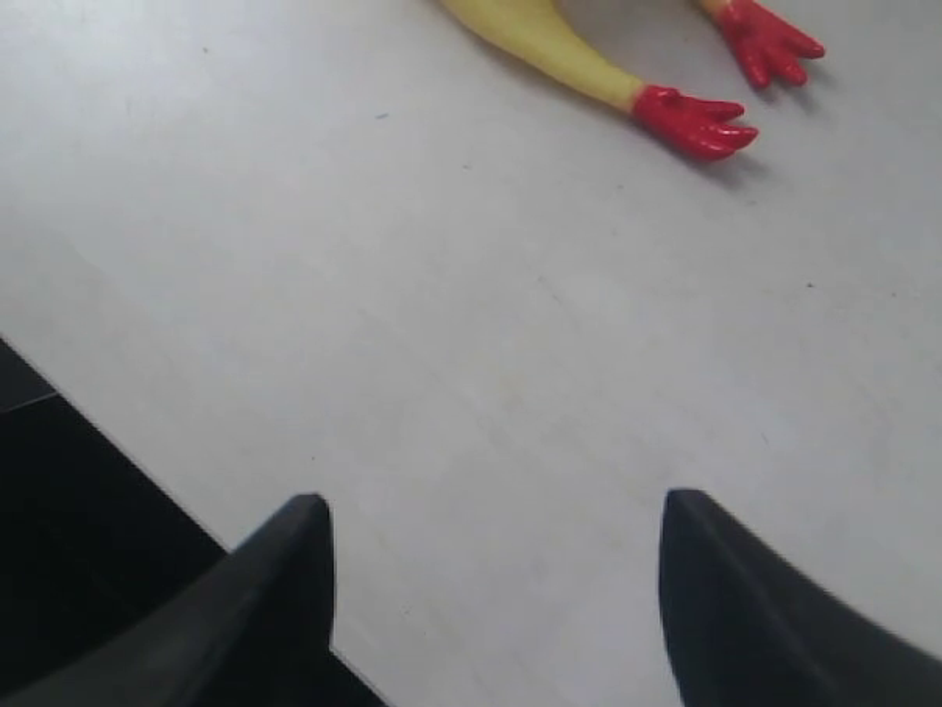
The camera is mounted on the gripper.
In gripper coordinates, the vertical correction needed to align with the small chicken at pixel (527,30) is 8 cm up.
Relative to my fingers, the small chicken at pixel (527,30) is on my right.
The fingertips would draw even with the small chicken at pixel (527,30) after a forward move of 22 cm.
